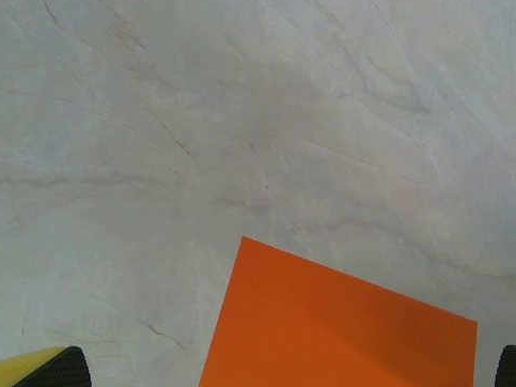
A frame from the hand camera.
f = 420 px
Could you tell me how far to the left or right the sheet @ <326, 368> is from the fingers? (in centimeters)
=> Around 2.3 cm right.
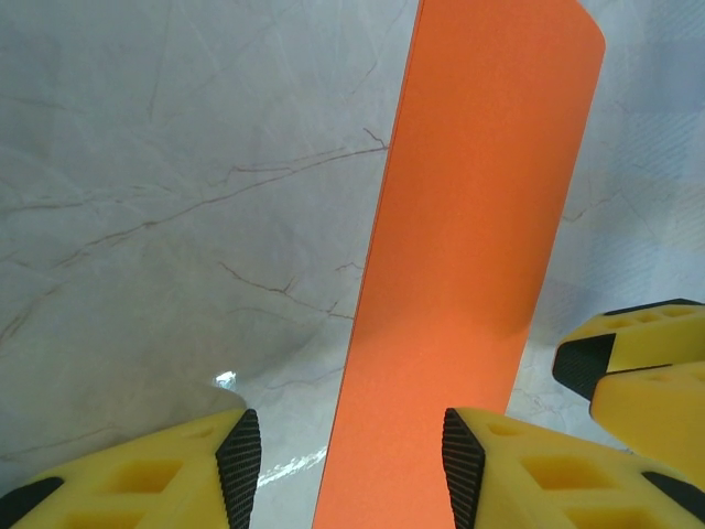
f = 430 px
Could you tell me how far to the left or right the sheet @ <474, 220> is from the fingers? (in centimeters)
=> Around 3.8 cm right.
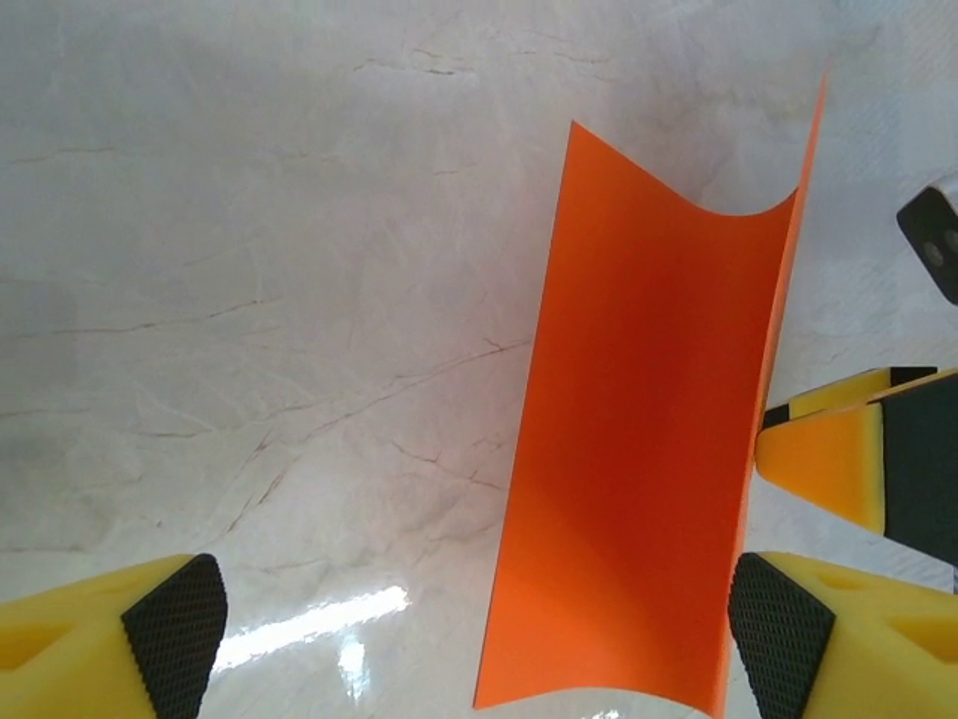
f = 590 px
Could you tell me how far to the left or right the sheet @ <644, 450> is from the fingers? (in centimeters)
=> Around 6.3 cm right.
